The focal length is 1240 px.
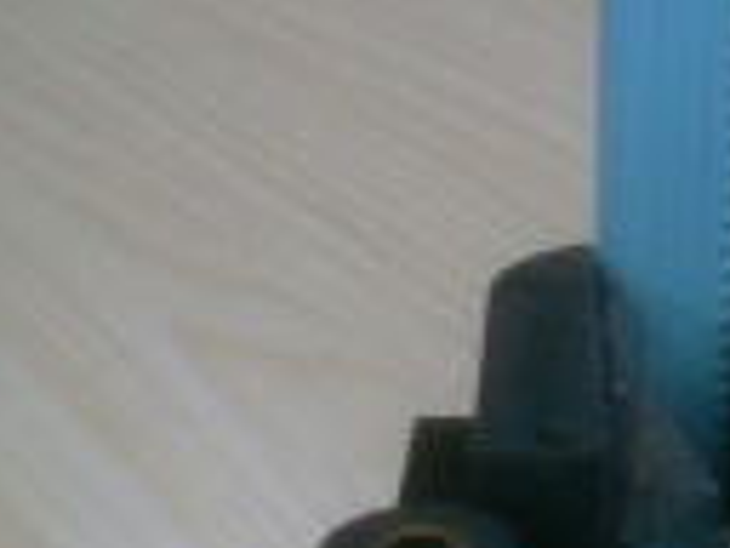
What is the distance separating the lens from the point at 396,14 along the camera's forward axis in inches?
15.28

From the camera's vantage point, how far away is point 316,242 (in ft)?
1.03

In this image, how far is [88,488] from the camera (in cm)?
26.9

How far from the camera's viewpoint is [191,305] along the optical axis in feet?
1.00

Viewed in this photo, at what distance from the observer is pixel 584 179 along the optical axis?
32.2 cm

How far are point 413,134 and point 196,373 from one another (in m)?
0.10

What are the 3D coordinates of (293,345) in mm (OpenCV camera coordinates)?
(-15, 16, 292)

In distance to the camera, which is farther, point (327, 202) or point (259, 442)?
point (327, 202)

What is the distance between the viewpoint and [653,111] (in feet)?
0.29

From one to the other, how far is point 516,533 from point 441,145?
0.886ft

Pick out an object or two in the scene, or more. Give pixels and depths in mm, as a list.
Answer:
- toothbrush handle [675, 156]: 89 mm

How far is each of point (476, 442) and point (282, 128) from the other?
0.924 ft

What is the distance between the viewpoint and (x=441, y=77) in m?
0.36

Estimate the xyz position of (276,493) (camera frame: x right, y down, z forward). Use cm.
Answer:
(-1.7, 4.5, 26.1)

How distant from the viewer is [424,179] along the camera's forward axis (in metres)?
0.33
